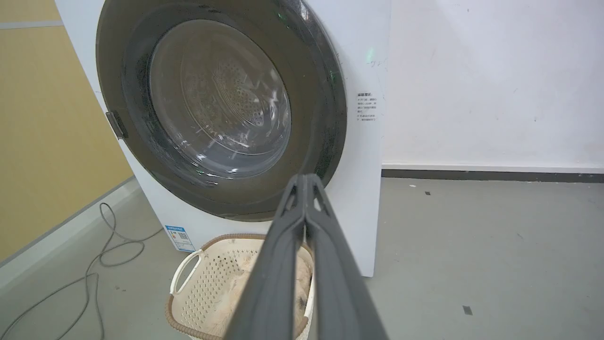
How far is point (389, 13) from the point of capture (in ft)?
1.008

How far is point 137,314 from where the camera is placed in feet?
1.994

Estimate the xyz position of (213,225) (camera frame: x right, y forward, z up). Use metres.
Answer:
(-0.238, 0.631, -0.158)

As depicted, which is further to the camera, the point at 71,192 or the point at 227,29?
the point at 71,192

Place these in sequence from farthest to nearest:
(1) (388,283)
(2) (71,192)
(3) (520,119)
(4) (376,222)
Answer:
(2) (71,192), (3) (520,119), (1) (388,283), (4) (376,222)

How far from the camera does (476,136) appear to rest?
2.753ft

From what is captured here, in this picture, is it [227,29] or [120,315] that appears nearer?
[227,29]

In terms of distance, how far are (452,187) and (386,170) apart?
0.256 m

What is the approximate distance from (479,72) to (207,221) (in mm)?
953

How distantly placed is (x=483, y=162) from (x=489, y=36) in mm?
451

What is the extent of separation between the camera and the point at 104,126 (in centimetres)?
101.1

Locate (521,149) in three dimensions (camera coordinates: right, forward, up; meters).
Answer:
(0.811, 0.826, 0.068)

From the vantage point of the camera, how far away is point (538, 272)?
571mm

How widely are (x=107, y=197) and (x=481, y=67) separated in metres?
1.584

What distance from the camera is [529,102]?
29.23 inches

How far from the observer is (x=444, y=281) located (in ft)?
1.940

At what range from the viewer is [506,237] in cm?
67.8
